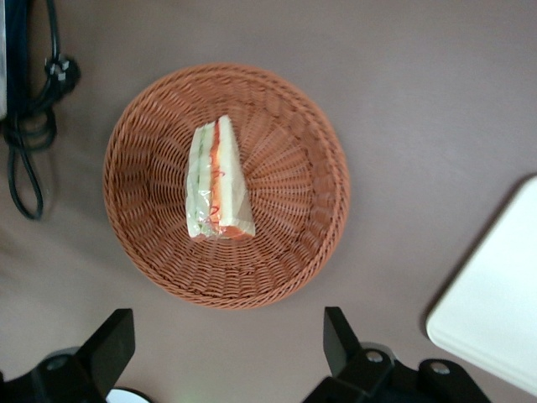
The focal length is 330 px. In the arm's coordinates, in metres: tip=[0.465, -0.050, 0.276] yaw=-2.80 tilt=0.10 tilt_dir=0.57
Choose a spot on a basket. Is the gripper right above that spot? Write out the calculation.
Basket: at (319, 134)
Where the gripper would land: (280, 208)
Error right in the picture ≈ 0.045 m
Error up in the picture ≈ 0.091 m
Picture right, in the arm's axes = (cos(yaw), sin(yaw)) = (cos(-2.80), sin(-2.80)) = (-0.942, -0.335)
Picture up, in the arm's axes = (-sin(yaw), cos(yaw)) = (0.335, -0.942)
Move = error right · picture right + error up · picture up = 0.045 · (-0.942, -0.335) + 0.091 · (0.335, -0.942) = (-0.012, -0.101) m
New position = tip + move = (0.465, -0.050) + (-0.012, -0.101) = (0.453, -0.151) m
Length of the move = √((-0.012)² + (-0.101)²) = 0.102 m
Lined up (within 0.02 m)? 0.102 ≥ 0.02, so no
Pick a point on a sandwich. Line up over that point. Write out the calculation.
Sandwich: at (216, 180)
Where the gripper would land: (280, 208)
Error right in the picture ≈ -0.060 m
Error up in the picture ≈ 0.045 m
Picture right, in the arm's axes = (cos(yaw), sin(yaw)) = (cos(-2.80), sin(-2.80)) = (-0.942, -0.335)
Picture up, in the arm's axes = (-sin(yaw), cos(yaw)) = (0.335, -0.942)
Move = error right · picture right + error up · picture up = -0.060 · (-0.942, -0.335) + 0.045 · (0.335, -0.942) = (0.072, -0.022) m
New position = tip + move = (0.465, -0.050) + (0.072, -0.022) = (0.537, -0.072) m
Length of the move = √(0.072² + (-0.022)²) = 0.075 m
Lined up before the move (within 0.02 m)? 0.075 ≥ 0.02, so no
